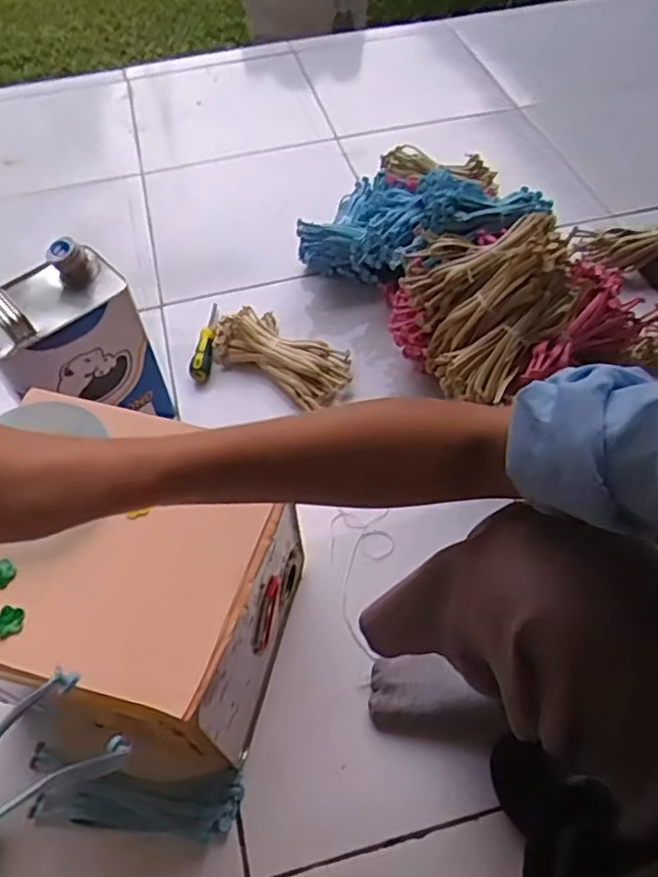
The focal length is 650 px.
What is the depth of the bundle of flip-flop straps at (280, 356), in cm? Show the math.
Opposite edges: (216, 326), (348, 393)
Real size across the view ≈ 21.3 cm
Apparent size = √((348 - 216)² + (393 - 326)²) = 148 px
Depth = focal length × real size / apparent size = 650 × 21.3 / 148 = 93.5 cm
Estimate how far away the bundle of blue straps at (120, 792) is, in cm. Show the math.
Opposite edges: (30, 768), (243, 797)
Real size across the view ≈ 20.8 cm
Apparent size = √((243 - 30)² + (797 - 768)²) = 215 px
Depth = focal length × real size / apparent size = 650 × 20.8 / 215 = 62.9 cm
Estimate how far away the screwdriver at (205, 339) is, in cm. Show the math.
Opposite edges: (214, 303), (198, 385)
Real size across the view ≈ 12.4 cm
Apparent size = √((214 - 198)² + (385 - 303)²) = 84 px
Depth = focal length × real size / apparent size = 650 × 12.4 / 84 = 96.0 cm
